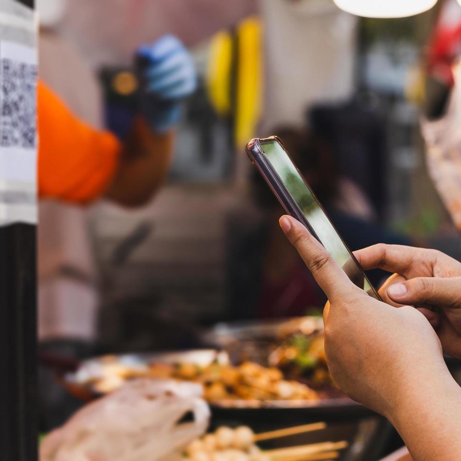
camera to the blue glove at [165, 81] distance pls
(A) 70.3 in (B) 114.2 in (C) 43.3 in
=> A
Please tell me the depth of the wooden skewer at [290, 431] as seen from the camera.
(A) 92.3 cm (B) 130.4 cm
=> B
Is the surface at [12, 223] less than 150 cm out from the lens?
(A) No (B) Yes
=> B
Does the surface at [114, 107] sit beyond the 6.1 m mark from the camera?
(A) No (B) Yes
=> A
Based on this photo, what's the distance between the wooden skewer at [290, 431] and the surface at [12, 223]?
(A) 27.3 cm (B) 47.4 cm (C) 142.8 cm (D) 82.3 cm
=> B
